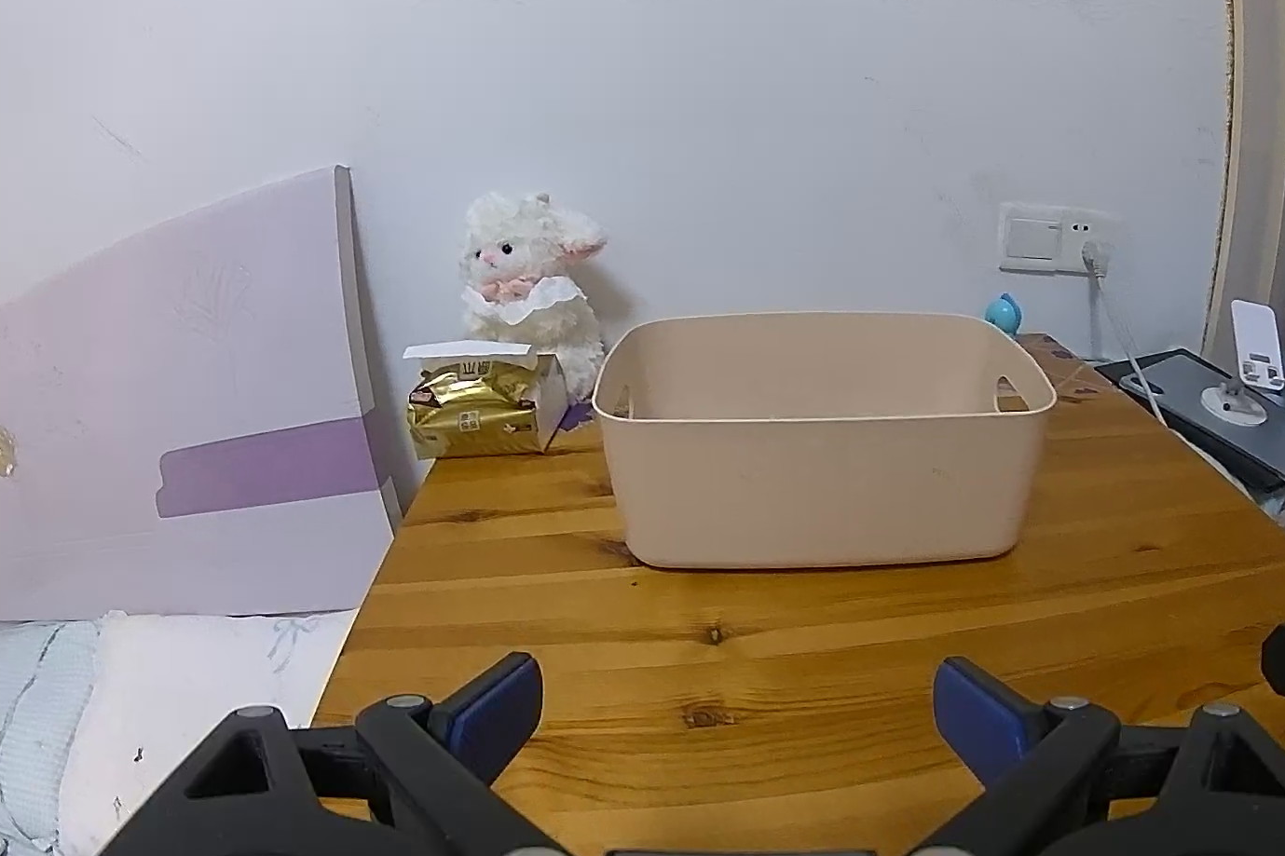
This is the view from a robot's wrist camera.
To place the gold tissue pack at the beige bin at <822, 440>, the robot would have to move it horizontally to the right in the image.
Sliding the gold tissue pack over to the plush lamb would move it in the image in this vertical direction: up.
With the beige bin at <822, 440> as reference, camera depth of the plush lamb: farther.
The vertical direction in the picture that takes the beige bin at <822, 440> to the plush lamb is up.
Camera depth of the beige bin at <822, 440> relative to the gold tissue pack: closer.
To reach the beige bin at <822, 440>, the plush lamb would have to move horizontally in the image, toward the right.
